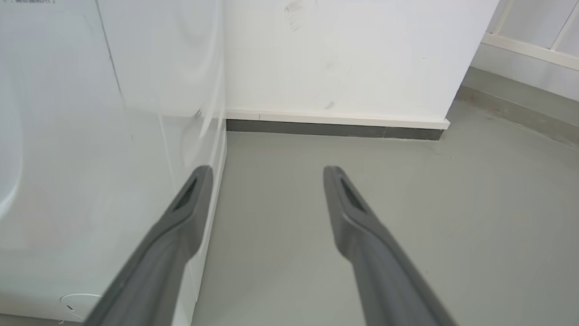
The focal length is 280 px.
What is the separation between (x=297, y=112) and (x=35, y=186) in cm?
73.4

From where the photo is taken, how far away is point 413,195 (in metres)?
0.761

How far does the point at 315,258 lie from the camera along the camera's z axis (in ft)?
1.906

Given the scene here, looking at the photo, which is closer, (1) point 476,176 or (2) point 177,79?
(2) point 177,79

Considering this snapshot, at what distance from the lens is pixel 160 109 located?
0.798ft

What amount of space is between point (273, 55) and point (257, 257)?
53.2 cm

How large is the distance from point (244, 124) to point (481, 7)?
0.711m

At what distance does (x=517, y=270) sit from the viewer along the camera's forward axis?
60.7cm

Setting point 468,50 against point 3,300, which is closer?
point 3,300

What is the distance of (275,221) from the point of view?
64.7 cm

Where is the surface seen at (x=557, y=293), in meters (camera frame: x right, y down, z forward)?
(0.524, 0.255, 0.572)

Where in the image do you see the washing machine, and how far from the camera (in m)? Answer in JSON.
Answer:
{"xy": [43, 126], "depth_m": 0.177}

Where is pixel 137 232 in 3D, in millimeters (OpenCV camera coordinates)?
(-146, 67, 258)

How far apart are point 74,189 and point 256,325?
0.374 metres

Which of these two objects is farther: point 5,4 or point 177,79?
point 177,79

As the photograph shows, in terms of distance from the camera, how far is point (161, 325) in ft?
0.213

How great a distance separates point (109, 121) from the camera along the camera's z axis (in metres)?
0.179

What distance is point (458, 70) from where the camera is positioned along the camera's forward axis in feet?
2.734
